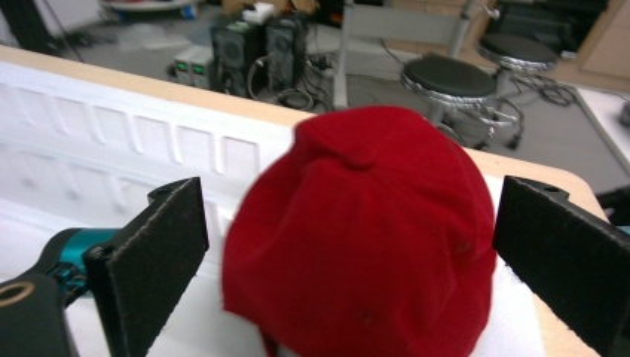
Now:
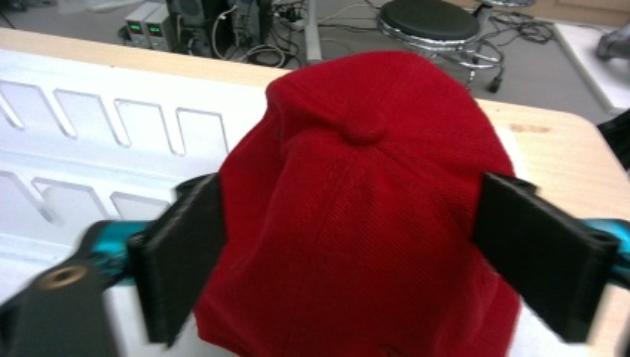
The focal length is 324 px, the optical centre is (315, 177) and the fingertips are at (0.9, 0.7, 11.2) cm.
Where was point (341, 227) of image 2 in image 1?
[335, 225]
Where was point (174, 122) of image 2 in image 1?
[220, 147]
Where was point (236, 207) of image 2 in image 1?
[263, 214]
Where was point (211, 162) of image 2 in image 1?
[244, 181]
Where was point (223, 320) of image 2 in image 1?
[245, 296]
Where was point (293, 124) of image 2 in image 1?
[311, 153]
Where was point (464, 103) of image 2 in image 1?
[440, 148]
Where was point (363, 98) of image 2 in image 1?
[363, 139]
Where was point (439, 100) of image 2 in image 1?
[420, 144]
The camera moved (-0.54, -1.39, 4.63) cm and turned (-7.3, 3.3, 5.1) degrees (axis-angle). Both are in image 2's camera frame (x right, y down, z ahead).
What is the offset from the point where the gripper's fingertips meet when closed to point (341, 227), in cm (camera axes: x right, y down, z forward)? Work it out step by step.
Match in image 1: (335, 225)
Lens distortion: small
Without the rotation = (335, 225) rotated by (7.3, -3.3, -5.1) degrees = (319, 182)
Disparity in y = 182 − 227 = -45 px
Pixels from centre = 182 − 177 = 5 px
Depth = (focal length × move down − pixels from centre × move ahead) / disparity = (324 × (-1.39) − 5 × 4.63) / (-45) = (-450.36 − 23.15) / (-45) = -473.51 / (-45) = 10.5 cm
Right of the camera = (x − centre x) × depth / focal length = (341 − 315) × 10.5 / 324 = 0.8 cm
Down from the camera = (y − centre y) × depth / focal length = (227 − 177) × 10.5 / 324 = 1.6 cm
Offset = (right, down, depth) − fingertips = (0.8, 1.6, 10.5) − (0.9, 0.7, 11.2) = (-0.1, 0.9, -0.7) cm
Between the fingers? yes
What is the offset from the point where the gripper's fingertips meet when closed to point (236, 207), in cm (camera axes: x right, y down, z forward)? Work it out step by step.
Match in image 1: (263, 214)
Lens distortion: small
Without the rotation = (263, 214) rotated by (7.3, -3.3, -5.1) degrees = (246, 178)
Disparity in y = 178 − 207 = -29 px
Pixels from centre = 178 − 177 = 1 px
Depth = (focal length × move down − pixels from centre × move ahead) / disparity = (324 × (-1.39) − 1 × 4.63) / (-29) = (-450.36 − 4.63) / (-29) = -454.99 / (-29) = 15.7 cm
Right of the camera = (x − centre x) × depth / focal length = (236 − 315) × 15.7 / 324 = -3.8 cm
Down from the camera = (y − centre y) × depth / focal length = (207 − 177) × 15.7 / 324 = 1.5 cm
Offset = (right, down, depth) − fingertips = (-3.8, 1.5, 15.7) − (0.9, 0.7, 11.2) = (-4.7, 0.8, 4.5) cm
Between the fingers? no
